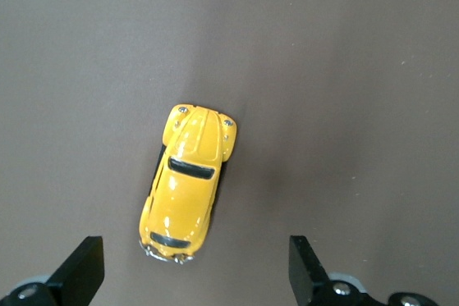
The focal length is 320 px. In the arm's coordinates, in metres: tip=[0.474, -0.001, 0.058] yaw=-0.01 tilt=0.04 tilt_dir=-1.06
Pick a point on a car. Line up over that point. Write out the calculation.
Car: at (188, 184)
Where the gripper would land: (199, 214)
Gap right in the picture ≈ -0.006 m
Gap up in the picture ≈ 0.020 m
Picture right, in the arm's axes = (cos(yaw), sin(yaw)) = (cos(-0.01), sin(-0.01)) = (1.000, -0.010)
Picture up, in the arm's axes = (-sin(yaw), cos(yaw)) = (0.010, 1.000)
Move = gap right * picture right + gap up * picture up = -0.006 * (1.000, -0.010) + 0.020 * (0.010, 1.000) = (-0.006, 0.020) m
Target = tip + move = (0.474, -0.001) + (-0.006, 0.020) = (0.468, 0.019) m
Length of the move = sqrt((-0.006)^2 + 0.020^2) = 0.021 m
Lined up before moving (within 0.02 m)? 0.021 >= 0.02, so no
